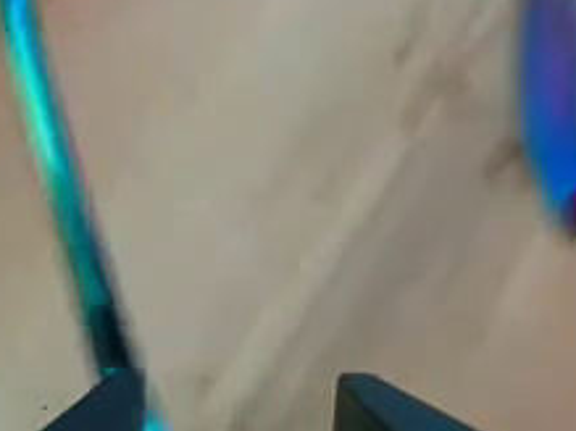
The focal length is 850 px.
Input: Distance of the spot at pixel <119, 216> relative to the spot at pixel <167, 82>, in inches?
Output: Around 1.6 in.
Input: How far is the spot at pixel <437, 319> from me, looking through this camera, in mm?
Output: About 207 mm.
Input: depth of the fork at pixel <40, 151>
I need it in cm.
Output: Approximately 19.0 cm.
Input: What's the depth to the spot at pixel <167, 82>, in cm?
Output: 21.1 cm, roughly.
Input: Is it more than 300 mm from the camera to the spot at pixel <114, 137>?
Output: nope
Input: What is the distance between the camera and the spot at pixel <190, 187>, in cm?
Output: 19.9 cm or so.
